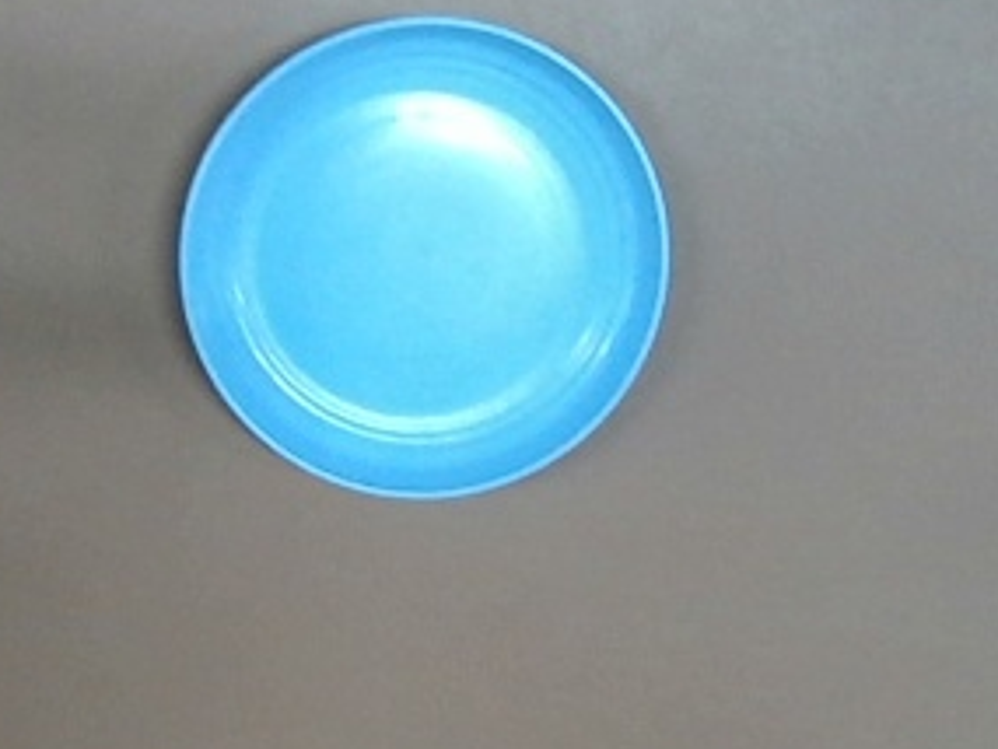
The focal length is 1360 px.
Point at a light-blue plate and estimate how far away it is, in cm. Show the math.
Location: (421, 243)
Edges: (180, 257), (667, 257)
Size in pixels = 667 − 180 = 487 px
Actual size ≈ 19.7 cm
Depth = focal length × actual size ÷ size in pixels = 1360 × 19.7 ÷ 487 = 55.0 cm
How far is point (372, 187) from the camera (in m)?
0.55
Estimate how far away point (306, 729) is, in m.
0.62
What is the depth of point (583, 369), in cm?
56.9
